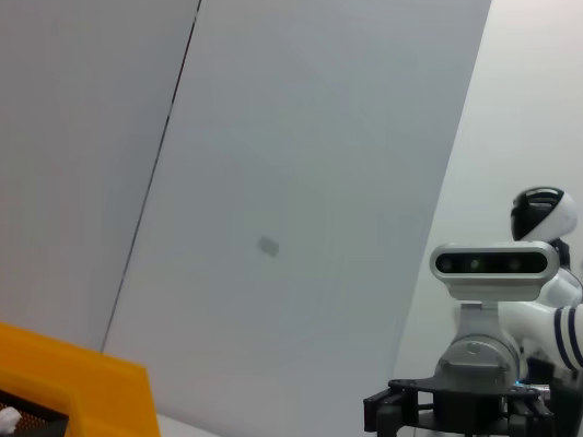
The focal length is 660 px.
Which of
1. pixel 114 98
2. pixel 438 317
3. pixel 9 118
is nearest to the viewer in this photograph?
pixel 9 118

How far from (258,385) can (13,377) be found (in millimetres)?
477

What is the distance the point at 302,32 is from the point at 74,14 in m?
0.347

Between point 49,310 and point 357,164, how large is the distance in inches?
17.68

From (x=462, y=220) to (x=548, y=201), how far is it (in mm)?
555

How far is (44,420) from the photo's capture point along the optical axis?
1.550 feet

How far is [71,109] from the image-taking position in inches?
29.80

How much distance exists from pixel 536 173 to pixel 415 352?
2.792ft

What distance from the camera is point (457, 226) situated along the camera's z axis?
2695mm

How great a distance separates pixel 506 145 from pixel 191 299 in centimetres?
204.3

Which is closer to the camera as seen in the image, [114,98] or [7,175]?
[7,175]

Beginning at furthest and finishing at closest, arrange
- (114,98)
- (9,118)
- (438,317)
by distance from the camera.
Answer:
(438,317), (114,98), (9,118)

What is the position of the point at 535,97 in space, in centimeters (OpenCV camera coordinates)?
(96.1, -47.7, 269.5)

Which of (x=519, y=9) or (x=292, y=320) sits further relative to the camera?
(x=519, y=9)

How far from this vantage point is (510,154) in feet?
8.817

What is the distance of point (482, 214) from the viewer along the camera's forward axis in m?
2.684

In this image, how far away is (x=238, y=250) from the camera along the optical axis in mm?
951

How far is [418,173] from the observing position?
0.924 meters

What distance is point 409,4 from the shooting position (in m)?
0.943

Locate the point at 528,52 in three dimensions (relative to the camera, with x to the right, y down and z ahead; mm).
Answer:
(942, -659, 2718)

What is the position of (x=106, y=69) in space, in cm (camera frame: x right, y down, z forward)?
(-22.3, -18.0, 80.4)

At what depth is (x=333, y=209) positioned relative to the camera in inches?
36.85
